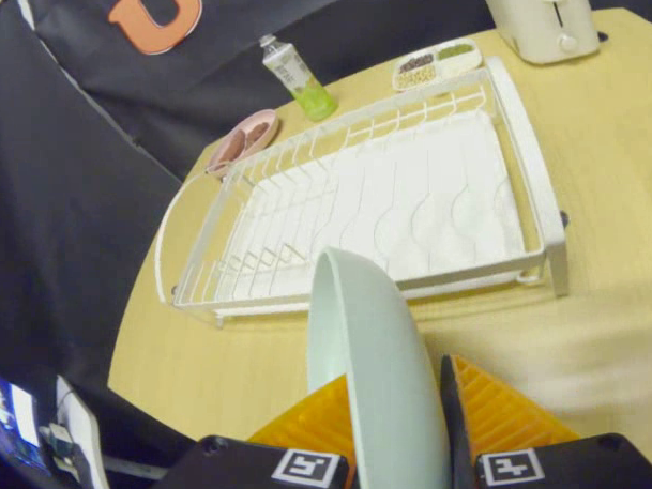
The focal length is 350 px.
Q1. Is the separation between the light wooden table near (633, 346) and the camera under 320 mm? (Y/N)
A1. Y.

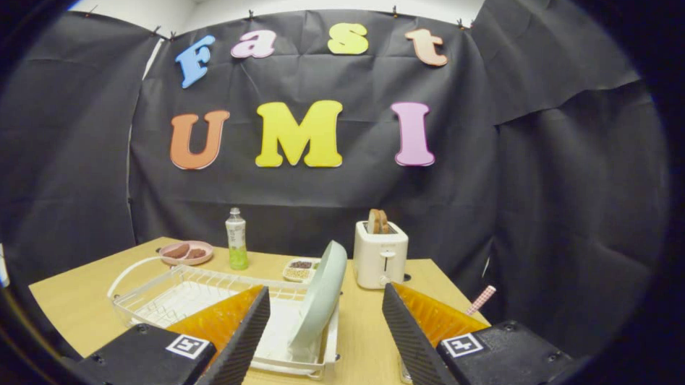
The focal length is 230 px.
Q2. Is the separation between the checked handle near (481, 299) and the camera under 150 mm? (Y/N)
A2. N.

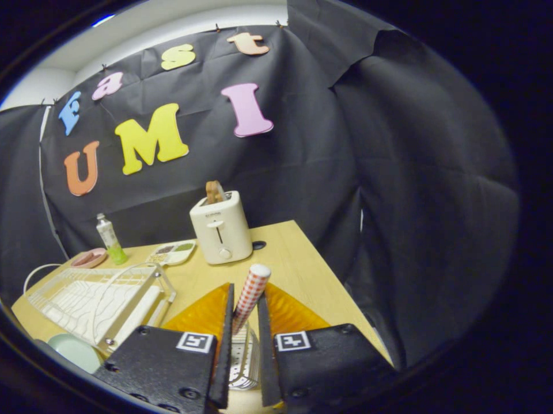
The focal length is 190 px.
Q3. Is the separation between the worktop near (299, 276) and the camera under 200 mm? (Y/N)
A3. N.

